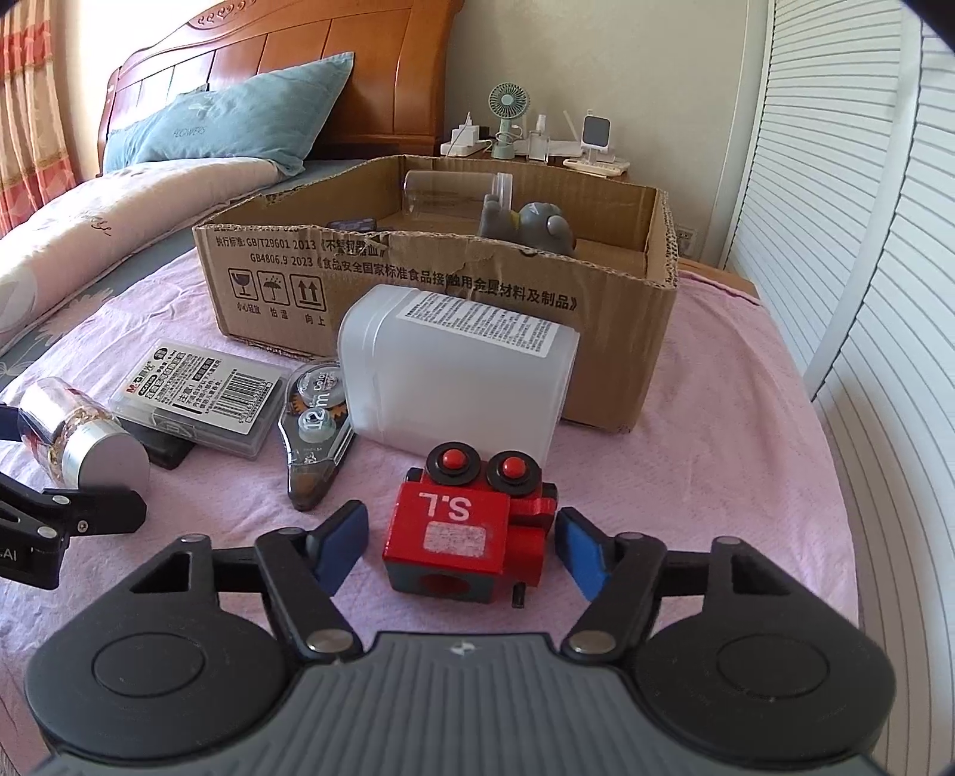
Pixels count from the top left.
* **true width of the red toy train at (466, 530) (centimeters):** 4.9
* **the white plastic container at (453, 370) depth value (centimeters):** 15.0
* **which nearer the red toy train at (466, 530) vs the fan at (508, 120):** red toy train
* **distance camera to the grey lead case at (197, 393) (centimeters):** 18.7
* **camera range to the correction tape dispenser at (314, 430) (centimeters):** 18.5
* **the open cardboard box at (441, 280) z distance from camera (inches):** 6.9
